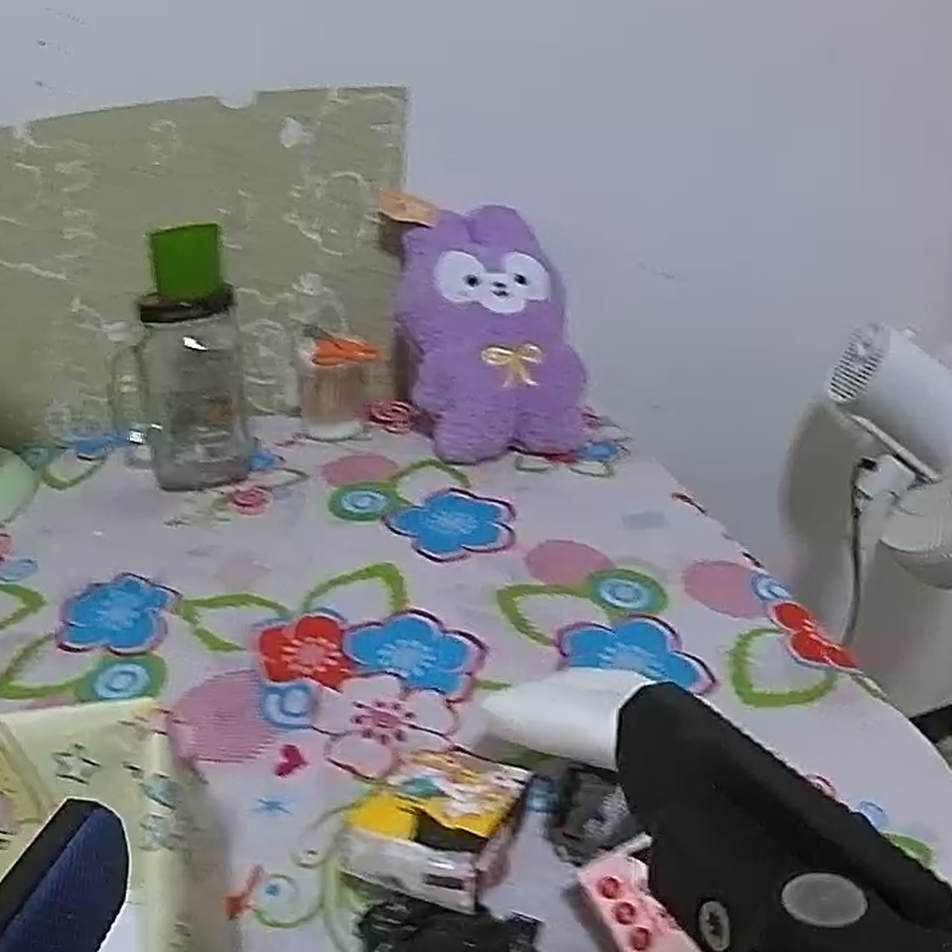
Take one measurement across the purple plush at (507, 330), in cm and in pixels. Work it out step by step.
Real span ≈ 12.0 cm
Edges: (416, 350), (564, 319)
Apparent span = √((564 − 416)² + (350 − 319)²) = 151 px
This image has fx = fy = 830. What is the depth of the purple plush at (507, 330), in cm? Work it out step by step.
Depth = focal length × real span / apparent span = 830 × 12.0 / 151 = 66.0 cm
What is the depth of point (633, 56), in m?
0.627
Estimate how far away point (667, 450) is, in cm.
85.0
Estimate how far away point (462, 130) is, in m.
0.633
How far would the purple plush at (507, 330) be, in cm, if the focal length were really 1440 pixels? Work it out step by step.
Depth = focal length × real span / apparent span = 1440 × 12.0 / 151 = 114.4 cm
